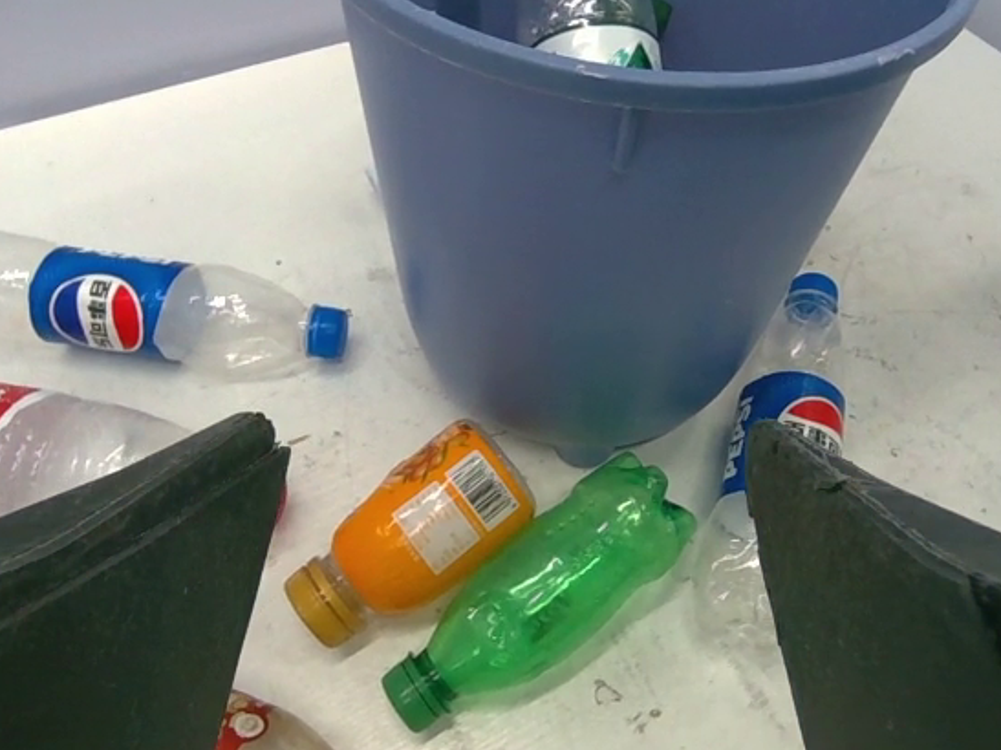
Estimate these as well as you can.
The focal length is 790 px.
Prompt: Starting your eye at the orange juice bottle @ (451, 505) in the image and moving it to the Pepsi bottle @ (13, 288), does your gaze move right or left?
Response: left

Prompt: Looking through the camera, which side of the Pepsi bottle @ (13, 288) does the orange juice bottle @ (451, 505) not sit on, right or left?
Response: left

